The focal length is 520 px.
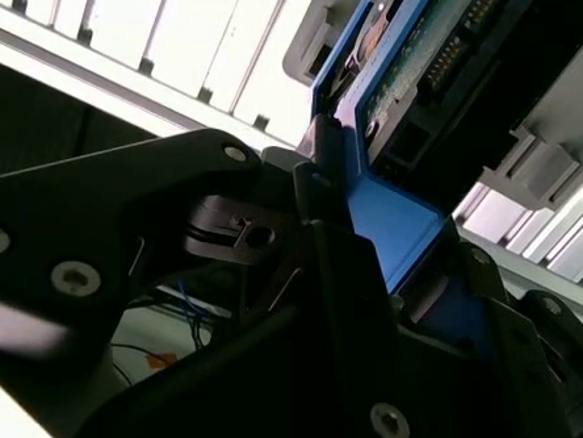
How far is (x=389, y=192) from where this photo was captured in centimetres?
13.0

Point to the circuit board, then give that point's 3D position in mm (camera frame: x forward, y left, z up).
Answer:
(465, 4), at (117, -41, 50)

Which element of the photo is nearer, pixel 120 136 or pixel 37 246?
pixel 37 246

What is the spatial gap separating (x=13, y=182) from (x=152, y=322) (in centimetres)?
139.3

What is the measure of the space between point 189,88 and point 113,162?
25.6cm

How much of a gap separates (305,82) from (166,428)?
28.3 cm

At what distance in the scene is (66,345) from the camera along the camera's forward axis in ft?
0.229

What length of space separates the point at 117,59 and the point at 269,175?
0.256 metres

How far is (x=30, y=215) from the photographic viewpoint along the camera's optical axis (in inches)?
3.13

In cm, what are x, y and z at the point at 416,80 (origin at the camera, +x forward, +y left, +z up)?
(12.8, -3.1, 3.5)

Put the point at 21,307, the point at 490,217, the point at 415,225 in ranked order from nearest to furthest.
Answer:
the point at 21,307, the point at 415,225, the point at 490,217

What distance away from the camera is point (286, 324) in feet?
0.272

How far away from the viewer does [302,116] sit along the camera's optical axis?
1.124 ft

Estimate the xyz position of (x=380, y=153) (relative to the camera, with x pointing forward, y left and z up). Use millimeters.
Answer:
(133, -23, 17)

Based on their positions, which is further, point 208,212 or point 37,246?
point 208,212

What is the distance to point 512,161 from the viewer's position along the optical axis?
0.315 m

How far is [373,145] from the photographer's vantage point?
13.8 centimetres

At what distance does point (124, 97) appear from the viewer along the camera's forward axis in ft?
1.143
